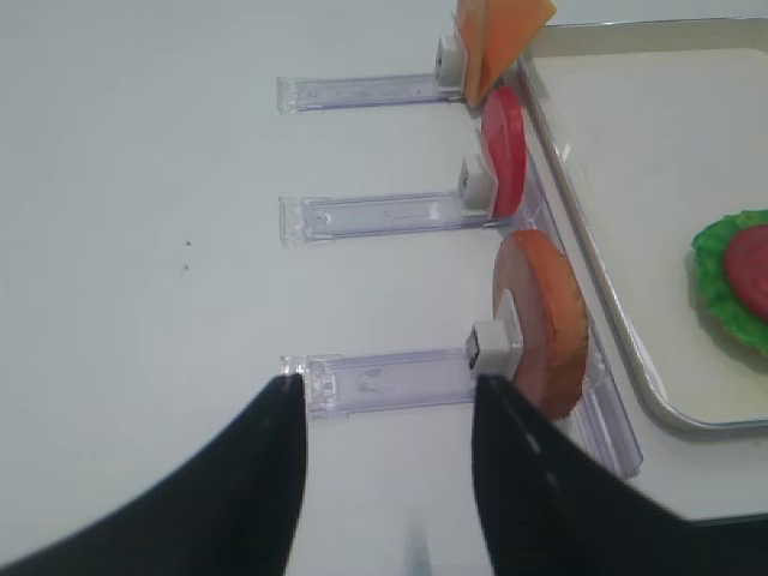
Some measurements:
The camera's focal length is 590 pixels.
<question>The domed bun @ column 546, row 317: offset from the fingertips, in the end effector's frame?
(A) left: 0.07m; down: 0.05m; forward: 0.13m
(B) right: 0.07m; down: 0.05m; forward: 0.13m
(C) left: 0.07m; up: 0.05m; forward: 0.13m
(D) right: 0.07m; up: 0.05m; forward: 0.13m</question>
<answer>(B)</answer>
